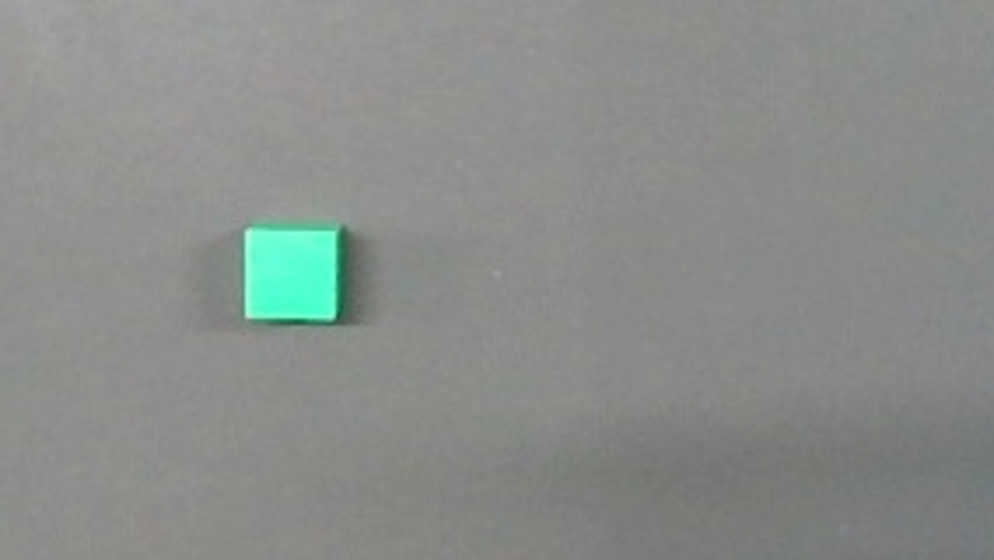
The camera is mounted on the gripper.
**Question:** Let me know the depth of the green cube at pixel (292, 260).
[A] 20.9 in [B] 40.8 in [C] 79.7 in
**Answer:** [A] 20.9 in

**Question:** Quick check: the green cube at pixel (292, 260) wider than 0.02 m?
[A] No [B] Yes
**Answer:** [B] Yes

